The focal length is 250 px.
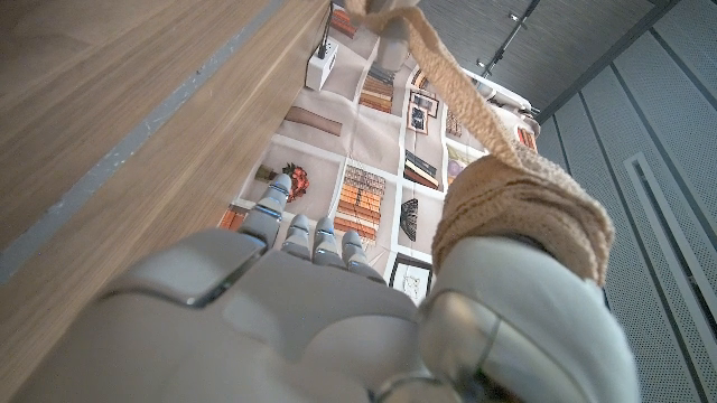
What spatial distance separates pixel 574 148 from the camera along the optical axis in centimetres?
154.2

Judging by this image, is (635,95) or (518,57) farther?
(518,57)

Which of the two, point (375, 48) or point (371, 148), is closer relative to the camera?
point (371, 148)

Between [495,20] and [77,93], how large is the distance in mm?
2006

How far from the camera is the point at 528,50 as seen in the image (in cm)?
160.7

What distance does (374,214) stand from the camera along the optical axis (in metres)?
0.599

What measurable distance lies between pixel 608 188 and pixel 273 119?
5.351 feet

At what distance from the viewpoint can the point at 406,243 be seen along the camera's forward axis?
0.589 meters

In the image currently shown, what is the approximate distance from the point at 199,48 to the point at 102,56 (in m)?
0.110

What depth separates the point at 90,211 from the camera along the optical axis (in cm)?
21.3

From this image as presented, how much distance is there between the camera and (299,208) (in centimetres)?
54.9

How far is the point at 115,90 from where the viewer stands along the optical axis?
198 millimetres

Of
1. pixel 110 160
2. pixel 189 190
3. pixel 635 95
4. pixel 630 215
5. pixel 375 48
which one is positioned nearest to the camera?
pixel 110 160

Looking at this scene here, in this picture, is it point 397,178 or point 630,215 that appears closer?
point 397,178

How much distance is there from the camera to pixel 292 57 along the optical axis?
55.6cm

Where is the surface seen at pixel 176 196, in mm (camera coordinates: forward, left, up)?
(322, 241, 16)

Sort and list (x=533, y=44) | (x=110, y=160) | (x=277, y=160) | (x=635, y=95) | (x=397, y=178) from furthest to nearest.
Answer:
(x=533, y=44)
(x=635, y=95)
(x=397, y=178)
(x=277, y=160)
(x=110, y=160)

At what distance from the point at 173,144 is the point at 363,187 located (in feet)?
1.322

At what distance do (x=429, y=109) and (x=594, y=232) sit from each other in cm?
83.0

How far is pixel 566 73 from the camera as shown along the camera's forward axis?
160.6cm

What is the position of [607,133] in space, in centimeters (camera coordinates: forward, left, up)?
(138.0, -135.4, 39.0)

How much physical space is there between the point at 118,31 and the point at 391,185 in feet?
1.756

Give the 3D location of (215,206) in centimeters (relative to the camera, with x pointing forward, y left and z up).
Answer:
(44.2, 26.2, 0.6)
